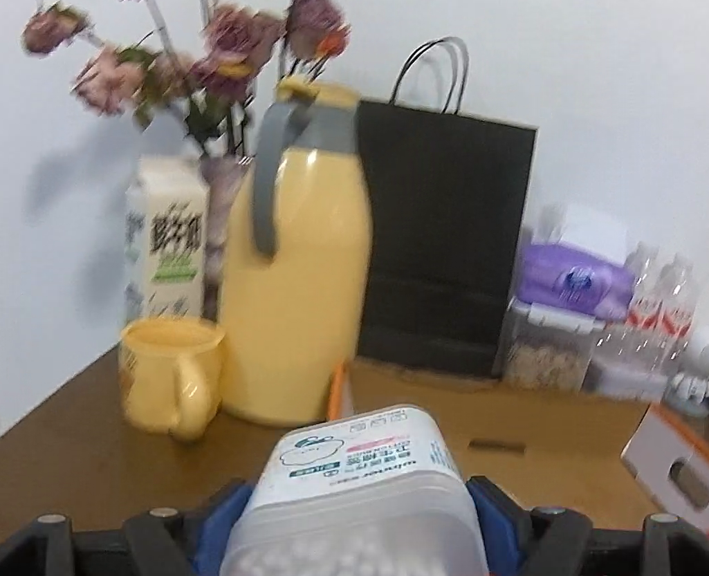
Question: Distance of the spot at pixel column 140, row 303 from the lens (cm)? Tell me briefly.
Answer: The spot at pixel column 140, row 303 lies at roughly 52.0 cm from the camera.

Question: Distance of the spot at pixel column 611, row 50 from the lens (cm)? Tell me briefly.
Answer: The spot at pixel column 611, row 50 lies at roughly 61.4 cm from the camera.

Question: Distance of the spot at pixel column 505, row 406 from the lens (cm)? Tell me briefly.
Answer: The spot at pixel column 505, row 406 lies at roughly 45.7 cm from the camera.

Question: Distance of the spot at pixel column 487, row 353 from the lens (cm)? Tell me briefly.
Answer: The spot at pixel column 487, row 353 lies at roughly 58.9 cm from the camera.

